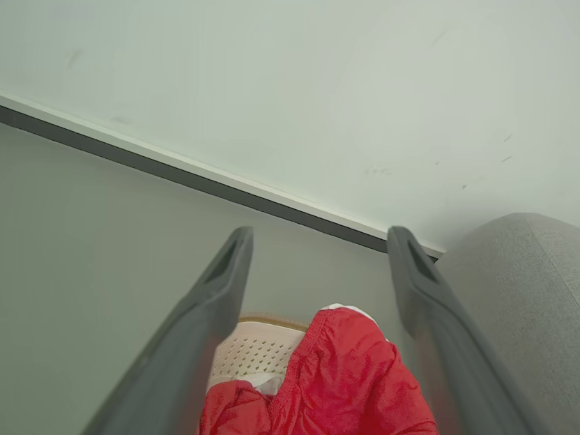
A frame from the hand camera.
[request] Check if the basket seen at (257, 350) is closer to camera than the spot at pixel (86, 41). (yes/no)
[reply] Yes
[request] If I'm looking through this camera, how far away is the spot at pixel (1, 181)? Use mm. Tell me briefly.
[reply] 596 millimeters.
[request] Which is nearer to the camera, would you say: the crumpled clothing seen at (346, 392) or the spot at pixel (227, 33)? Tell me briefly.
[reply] Closer: the crumpled clothing seen at (346, 392)
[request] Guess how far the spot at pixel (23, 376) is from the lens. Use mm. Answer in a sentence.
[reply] I'd estimate 428 millimeters.
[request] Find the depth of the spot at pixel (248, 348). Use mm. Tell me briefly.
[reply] Estimated at 474 millimeters.
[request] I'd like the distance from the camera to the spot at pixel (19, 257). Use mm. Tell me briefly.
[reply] Estimated at 525 millimeters.
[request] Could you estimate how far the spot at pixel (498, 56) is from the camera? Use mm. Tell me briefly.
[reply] About 527 millimeters from the camera.
